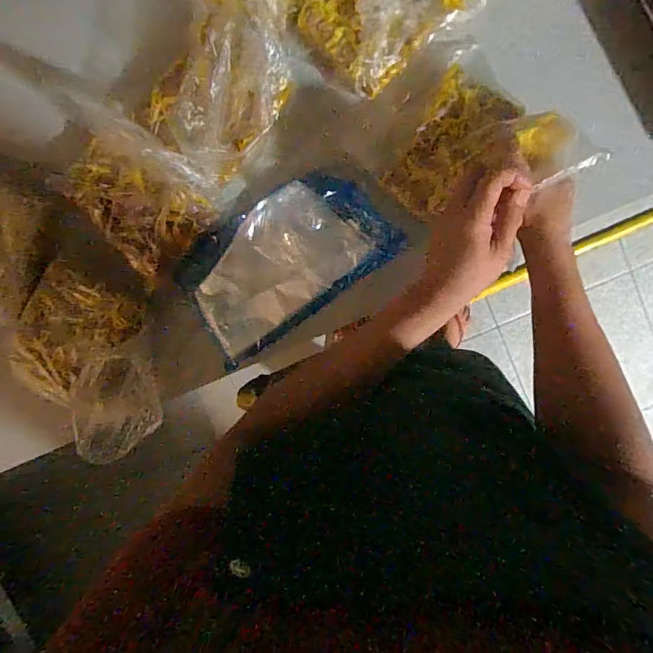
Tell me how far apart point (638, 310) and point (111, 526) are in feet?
4.593

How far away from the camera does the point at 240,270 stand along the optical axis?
527 mm

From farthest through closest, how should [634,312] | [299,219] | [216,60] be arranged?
[634,312]
[299,219]
[216,60]

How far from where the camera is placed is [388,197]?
495mm

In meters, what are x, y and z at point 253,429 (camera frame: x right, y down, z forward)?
(-0.068, 0.096, 0.429)

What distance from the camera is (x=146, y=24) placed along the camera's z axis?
1.909 feet

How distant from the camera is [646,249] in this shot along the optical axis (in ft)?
4.099

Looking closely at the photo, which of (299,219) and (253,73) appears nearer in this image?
(253,73)

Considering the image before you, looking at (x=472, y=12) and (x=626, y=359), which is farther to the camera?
(x=626, y=359)

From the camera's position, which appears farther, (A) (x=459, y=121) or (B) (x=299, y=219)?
(B) (x=299, y=219)

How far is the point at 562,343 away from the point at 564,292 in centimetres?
4.5

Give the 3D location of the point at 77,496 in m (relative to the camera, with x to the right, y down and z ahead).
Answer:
(-0.286, 0.196, 0.529)

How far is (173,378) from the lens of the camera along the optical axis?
53.9 cm

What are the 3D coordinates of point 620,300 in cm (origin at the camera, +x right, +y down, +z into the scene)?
(83.1, -7.3, 129.7)

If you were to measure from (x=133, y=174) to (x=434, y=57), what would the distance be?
1.102ft

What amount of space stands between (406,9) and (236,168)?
22.8 centimetres

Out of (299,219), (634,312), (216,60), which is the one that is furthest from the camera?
(634,312)

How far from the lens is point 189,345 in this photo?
0.540m

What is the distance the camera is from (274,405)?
43.6 centimetres

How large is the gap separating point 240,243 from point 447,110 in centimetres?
25.9

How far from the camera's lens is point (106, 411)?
0.523 metres

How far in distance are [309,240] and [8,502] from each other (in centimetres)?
46.5

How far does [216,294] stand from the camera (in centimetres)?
53.2
